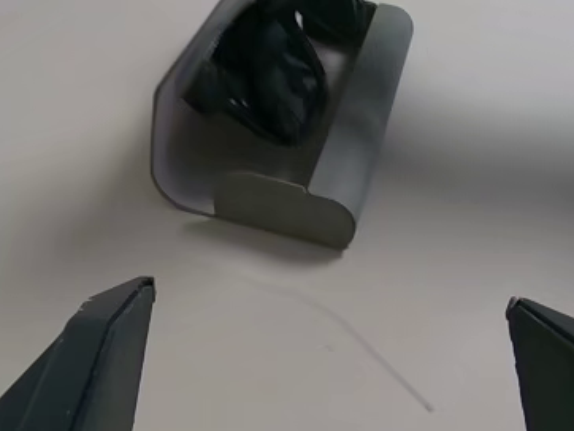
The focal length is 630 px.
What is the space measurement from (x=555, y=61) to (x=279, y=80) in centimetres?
18.5

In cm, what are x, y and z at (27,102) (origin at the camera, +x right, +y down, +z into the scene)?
(-12.5, -5.4, 30.3)

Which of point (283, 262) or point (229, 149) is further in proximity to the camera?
point (229, 149)

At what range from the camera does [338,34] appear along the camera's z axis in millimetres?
343

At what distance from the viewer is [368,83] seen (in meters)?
0.290

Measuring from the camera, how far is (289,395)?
0.211m

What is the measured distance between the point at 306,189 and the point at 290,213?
0.51 inches

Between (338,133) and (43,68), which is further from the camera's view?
(43,68)

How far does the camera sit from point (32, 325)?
0.220m

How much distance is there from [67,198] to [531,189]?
210 millimetres

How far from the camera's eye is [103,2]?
1.218 feet

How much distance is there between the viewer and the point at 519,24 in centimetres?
39.8

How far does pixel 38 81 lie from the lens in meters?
0.315

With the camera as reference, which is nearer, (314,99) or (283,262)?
(283,262)

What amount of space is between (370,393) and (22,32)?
0.877ft

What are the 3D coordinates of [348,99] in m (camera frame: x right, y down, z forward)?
(0.027, -0.050, 0.280)

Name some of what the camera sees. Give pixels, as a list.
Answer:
- open grey glasses case (327,165)

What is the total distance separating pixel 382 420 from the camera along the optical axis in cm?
20.8
